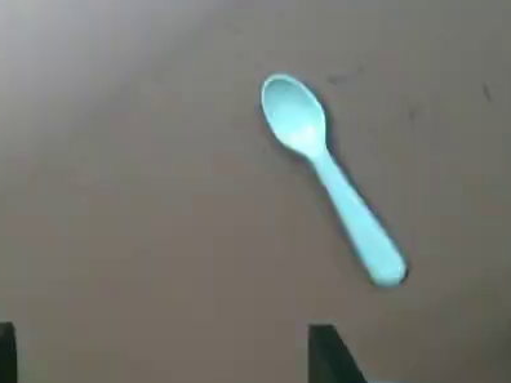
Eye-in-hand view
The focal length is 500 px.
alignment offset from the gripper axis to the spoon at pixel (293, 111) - right 7.0 centimeters; up 6.4 centimeters
